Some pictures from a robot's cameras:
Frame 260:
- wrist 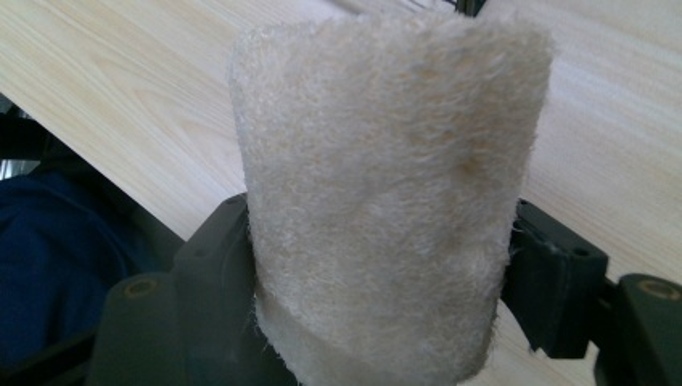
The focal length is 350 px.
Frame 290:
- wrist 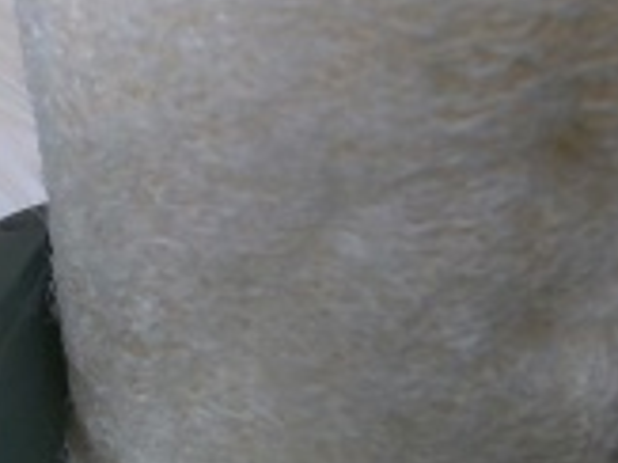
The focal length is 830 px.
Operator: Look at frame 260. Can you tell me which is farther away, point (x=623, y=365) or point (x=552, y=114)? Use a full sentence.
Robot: Comparing point (x=623, y=365) with point (x=552, y=114), the object at greater depth is point (x=552, y=114).
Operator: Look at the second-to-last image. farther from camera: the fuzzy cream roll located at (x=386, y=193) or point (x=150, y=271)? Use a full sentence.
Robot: Given the fuzzy cream roll located at (x=386, y=193) and point (x=150, y=271), the farther one from the lens is point (x=150, y=271).
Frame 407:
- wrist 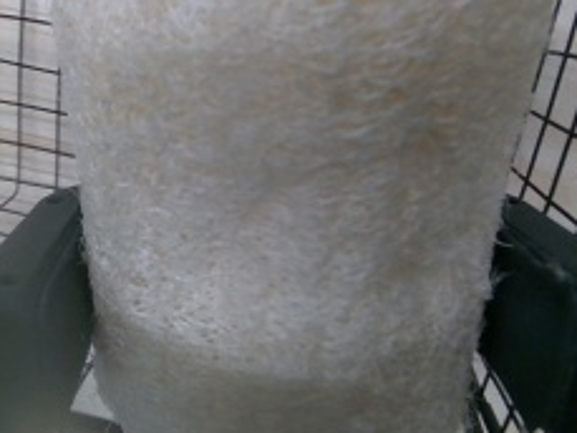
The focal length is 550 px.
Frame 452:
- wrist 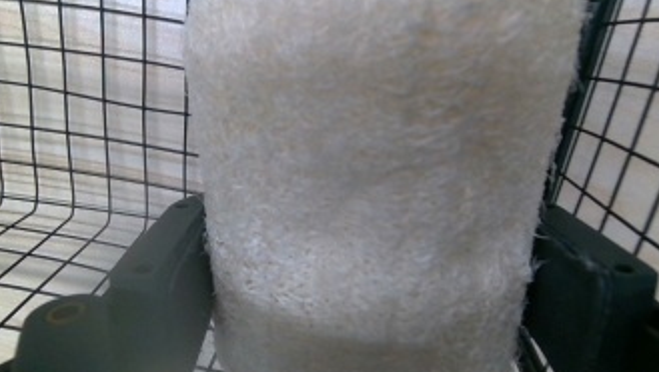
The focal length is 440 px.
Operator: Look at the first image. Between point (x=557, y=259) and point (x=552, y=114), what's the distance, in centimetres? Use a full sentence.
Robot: In the real scene, point (x=557, y=259) and point (x=552, y=114) are separated by 12.1 cm, point to point.
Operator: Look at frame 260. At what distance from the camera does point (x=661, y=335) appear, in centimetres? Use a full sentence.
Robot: The range from the camera to point (x=661, y=335) is 5.3 cm.
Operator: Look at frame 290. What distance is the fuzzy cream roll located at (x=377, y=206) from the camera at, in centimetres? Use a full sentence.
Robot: The fuzzy cream roll located at (x=377, y=206) lies at roughly 5.9 cm from the camera.
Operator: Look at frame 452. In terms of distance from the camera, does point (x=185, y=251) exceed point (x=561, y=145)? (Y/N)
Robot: N.
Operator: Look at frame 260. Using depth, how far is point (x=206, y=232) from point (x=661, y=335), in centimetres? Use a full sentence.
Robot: The Euclidean distance from point (x=206, y=232) to point (x=661, y=335) measures 8.4 cm.
